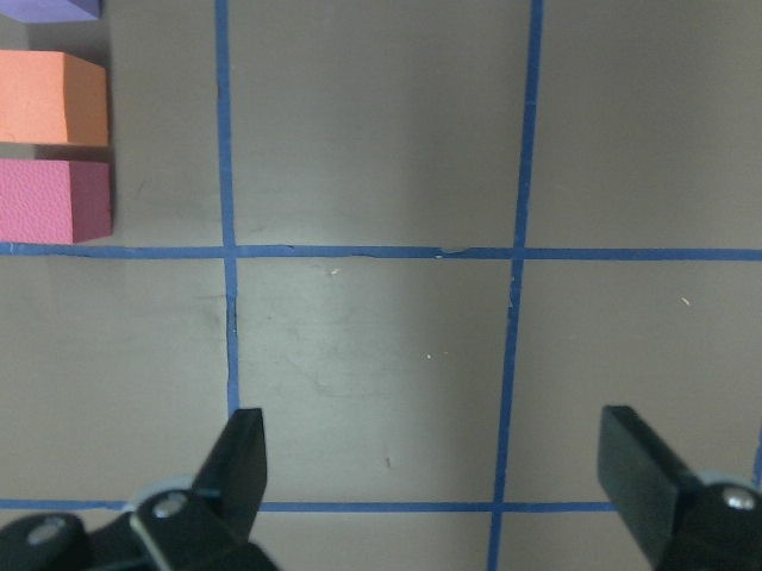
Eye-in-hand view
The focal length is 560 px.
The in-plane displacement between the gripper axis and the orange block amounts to 24.9 cm left and 12.3 cm up.
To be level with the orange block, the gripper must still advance 24.4 cm.
